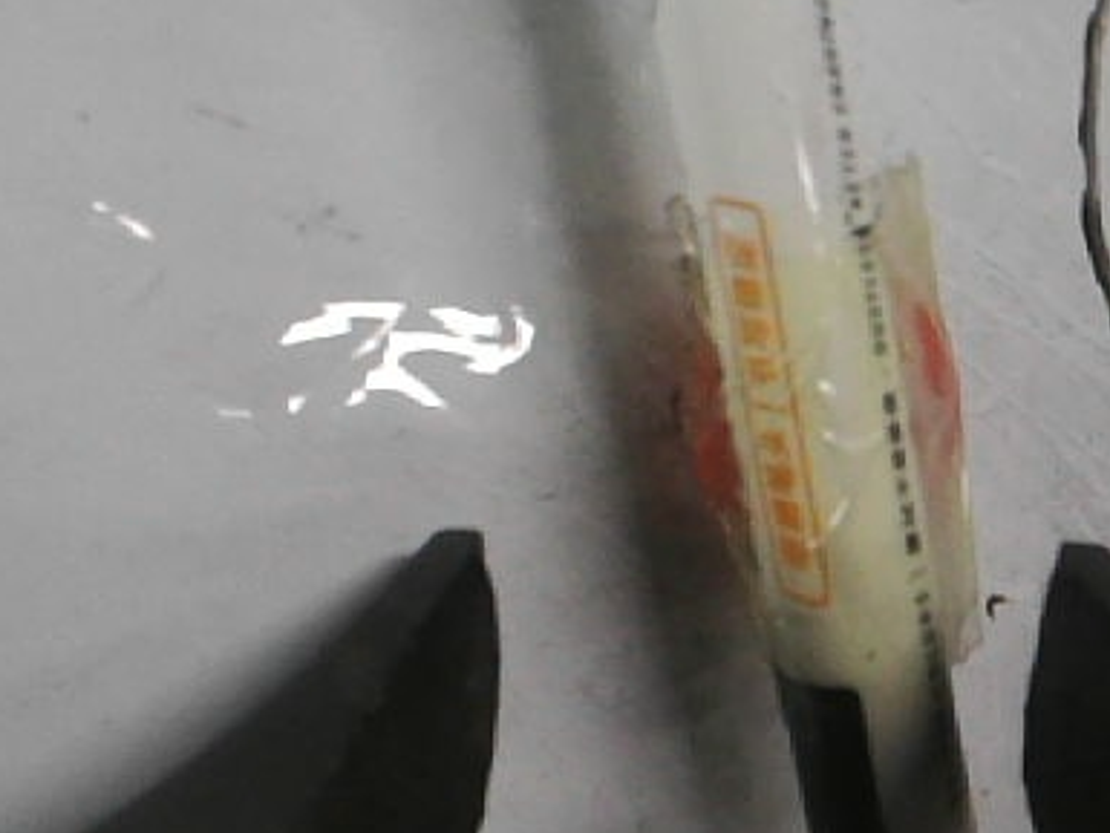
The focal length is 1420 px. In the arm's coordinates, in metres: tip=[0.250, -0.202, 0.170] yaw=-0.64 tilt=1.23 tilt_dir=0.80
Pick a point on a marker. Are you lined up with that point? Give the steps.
Marker: at (768, 240)
Going straight down, the gripper lands at: (763, 640)
Error right in the image: about -0.010 m
Error up in the image: about 0.017 m
Image right, in the arm's axes = (cos(yaw), sin(yaw)) = (cos(-0.64), sin(-0.64)) = (0.802, -0.597)
Image up, in the arm's axes = (-sin(yaw), cos(yaw)) = (0.597, 0.802)
Move = error right * image right + error up * image up = -0.010 * (0.802, -0.597) + 0.017 * (0.597, 0.802) = (0.002, 0.020) m
New position = tip + move = (0.250, -0.202) + (0.002, 0.020) = (0.252, -0.182) m
Length of the move = sqrt(0.002^2 + 0.020^2) = 0.02010 m
Lined up (within 0.02 m)? 0.02010 >= 0.02, so no
